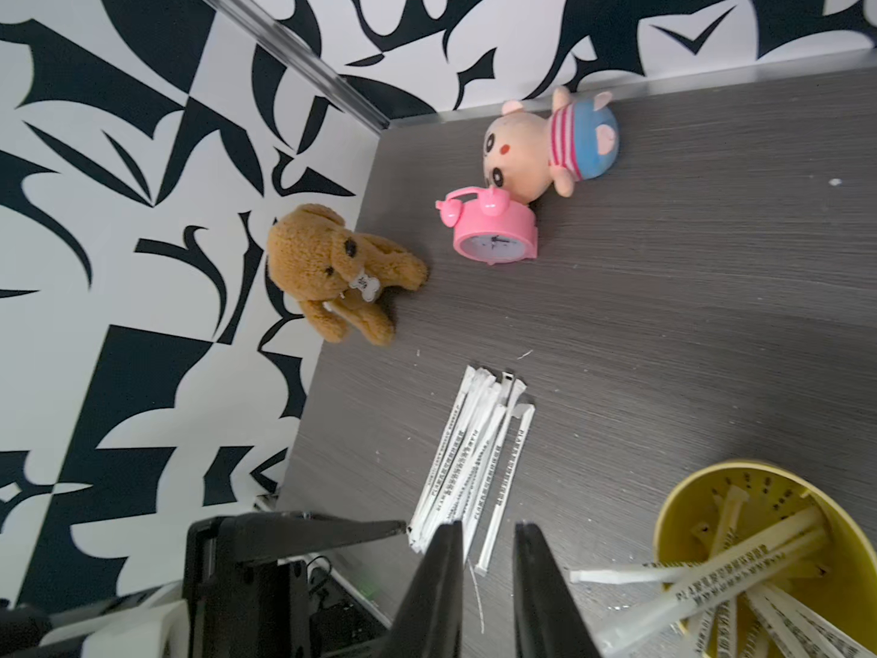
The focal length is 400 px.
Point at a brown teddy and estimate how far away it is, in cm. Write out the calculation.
Location: (337, 267)
Endpoints: (309, 323), (360, 233)
Size in the image = √((360 − 309)² + (323 − 233)²) = 103 px
True size ≈ 13.0 cm
Depth = focal length × true size ÷ size in the image = 400 × 13.0 ÷ 103 = 50.5 cm
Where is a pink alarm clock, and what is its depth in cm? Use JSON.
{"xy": [493, 235], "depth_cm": 47.7}
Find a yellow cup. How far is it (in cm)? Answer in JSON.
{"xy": [865, 562], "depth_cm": 23.1}
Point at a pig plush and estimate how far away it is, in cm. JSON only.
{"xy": [538, 146], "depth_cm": 47.8}
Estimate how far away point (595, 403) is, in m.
0.465
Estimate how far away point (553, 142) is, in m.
0.474
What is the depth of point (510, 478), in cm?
50.2
